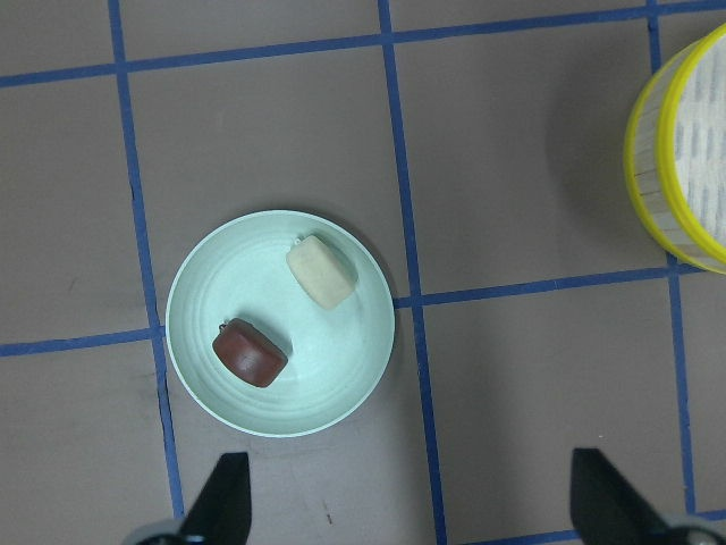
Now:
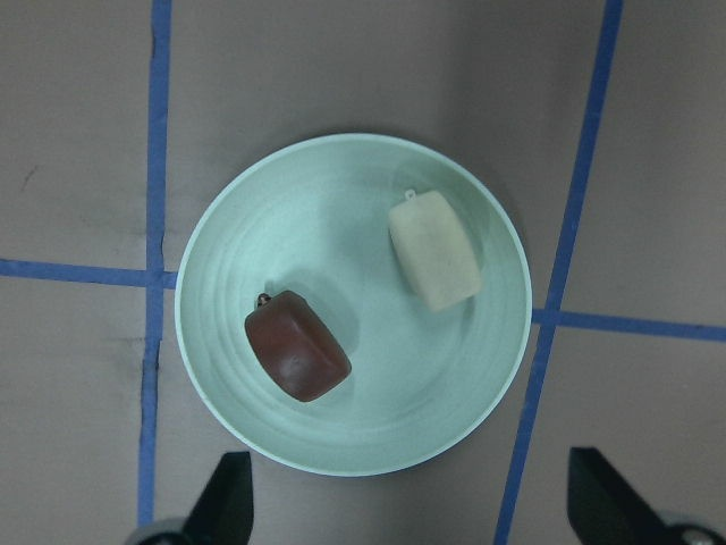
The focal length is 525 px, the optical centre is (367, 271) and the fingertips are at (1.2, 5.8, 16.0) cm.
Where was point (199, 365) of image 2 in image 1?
[191, 381]
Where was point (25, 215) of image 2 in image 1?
[72, 309]
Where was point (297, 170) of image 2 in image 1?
[227, 243]
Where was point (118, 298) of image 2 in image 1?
[135, 349]
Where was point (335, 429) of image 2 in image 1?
[290, 408]
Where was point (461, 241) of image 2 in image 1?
[331, 261]
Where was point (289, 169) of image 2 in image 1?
[222, 243]
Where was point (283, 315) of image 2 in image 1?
[233, 333]
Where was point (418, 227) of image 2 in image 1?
[303, 259]
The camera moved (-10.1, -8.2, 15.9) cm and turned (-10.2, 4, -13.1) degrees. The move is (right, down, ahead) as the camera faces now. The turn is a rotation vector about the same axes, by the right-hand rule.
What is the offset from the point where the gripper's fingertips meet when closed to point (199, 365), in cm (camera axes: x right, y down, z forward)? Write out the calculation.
Match in image 1: (191, 381)
Lens distortion: small
With the camera's turn undone = (191, 381) rotated by (10.2, -4, 13.1) degrees = (142, 241)
Disparity in y = 241 − 365 = -124 px
Pixels from centre = 241 − 271 = -30 px
Depth = (focal length × move down − pixels from centre × move ahead) / disparity = (525 × (-8.2) − (-30) × 15.9) / (-124) = (-4305 − (-477)) / (-124) = -3828 / (-124) = 30.9 cm
Right of the camera = (x − centre x) × depth / focal length = (199 − 367) × 30.9 / 525 = -9.9 cm
Down from the camera = (y − centre y) × depth / focal length = (365 − 271) × 30.9 / 525 = 5.5 cm
Offset = (right, down, depth) − fingertips = (-9.9, 5.5, 30.9) − (1.2, 5.8, 16.0) = (-11.1, -0.3, 14.9) cm
If I closed now, would that point be between the fingertips? no
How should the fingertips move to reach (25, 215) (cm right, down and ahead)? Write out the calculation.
Match in image 1: (72, 309)
Lens distortion: small
With the camera's turn undone = (72, 309) rotated by (10.2, -4, 13.1) degrees = (27, 139)
Disparity in y = 139 − 215 = -76 px
Pixels from centre = 139 − 271 = -132 px
Depth = (focal length × move down − pixels from centre × move ahead) / disparity = (525 × (-8.2) − (-132) × 15.9) / (-76) = (-4305 − (-2098.8)) / (-76) = -2206.2 / (-76) = 29.0 cm
Right of the camera = (x − centre x) × depth / focal length = (25 − 367) × 29.0 / 525 = -18.9 cm
Down from the camera = (y − centre y) × depth / focal length = (215 − 271) × 29.0 / 525 = -3.1 cm
Offset = (right, down, depth) − fingertips = (-18.9, -3.1, 29.0) − (1.2, 5.8, 16.0) = (-20.1, -8.9, 13.0) cm
If I closed now, would that point be between the fingertips? no
